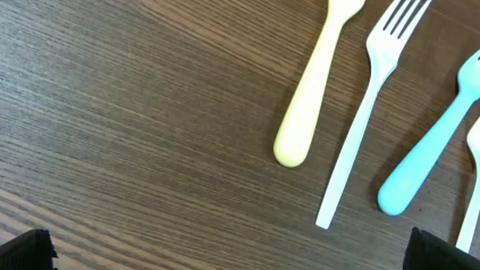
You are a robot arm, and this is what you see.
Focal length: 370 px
[request] From the camera's view, which side of the yellow fork @ (x=319, y=60) should you push, right or left, to slide it toward the blue fork @ (x=446, y=128)?
[reply] left
[request] If a laser pointer's dot moved from the yellow fork @ (x=319, y=60) to the blue fork @ (x=446, y=128) on a screen displaying this picture, would it travel right or left?
[reply] right
